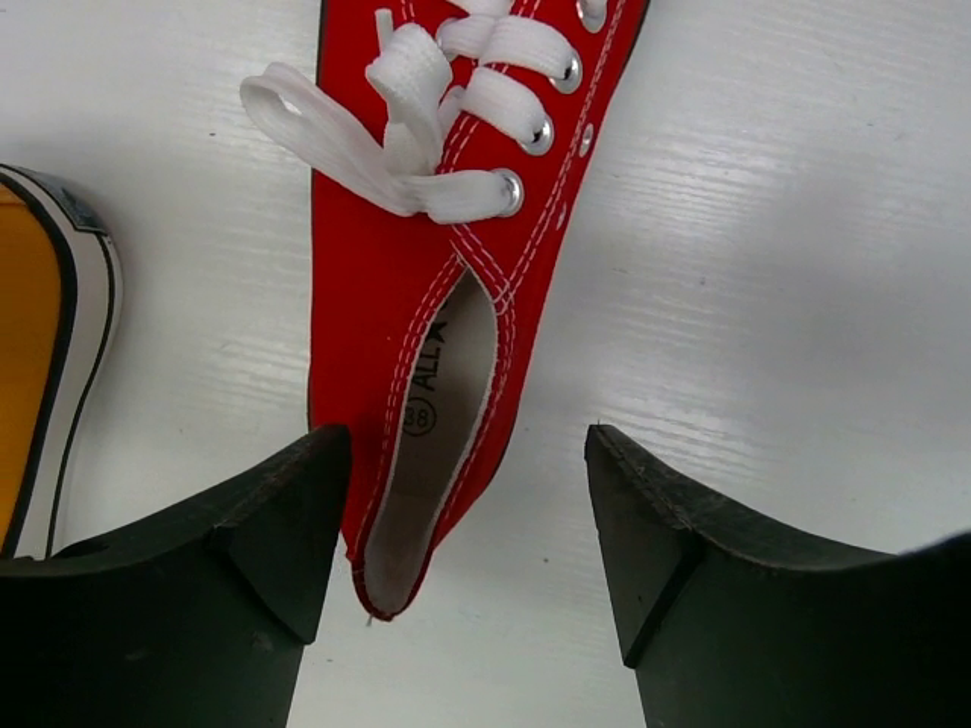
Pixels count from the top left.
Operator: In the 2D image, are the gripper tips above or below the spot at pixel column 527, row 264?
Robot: below
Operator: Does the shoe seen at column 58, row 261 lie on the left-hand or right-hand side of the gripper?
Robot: left
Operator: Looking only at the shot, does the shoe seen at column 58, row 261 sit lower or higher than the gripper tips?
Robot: higher
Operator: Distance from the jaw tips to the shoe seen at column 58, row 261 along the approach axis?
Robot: 5.2 cm
